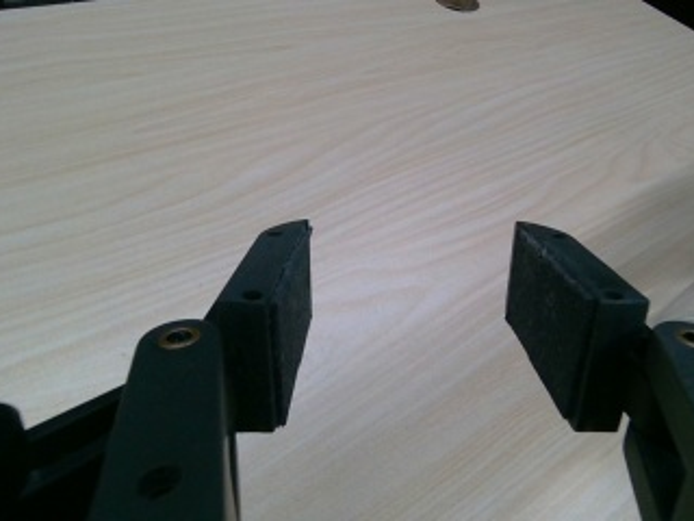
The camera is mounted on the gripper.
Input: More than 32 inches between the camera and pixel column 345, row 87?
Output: No
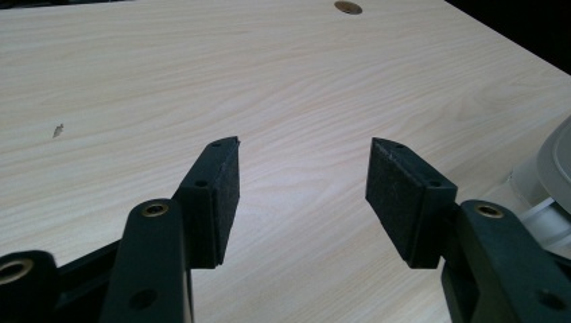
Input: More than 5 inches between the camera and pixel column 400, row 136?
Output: Yes
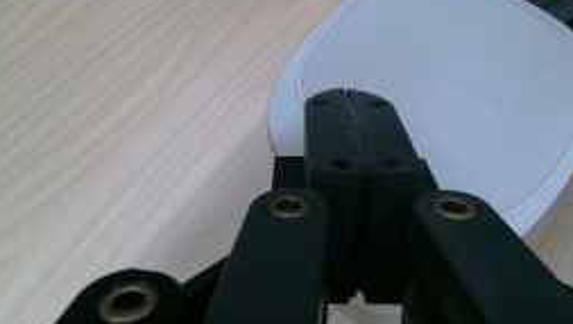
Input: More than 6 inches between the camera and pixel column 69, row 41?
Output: Yes
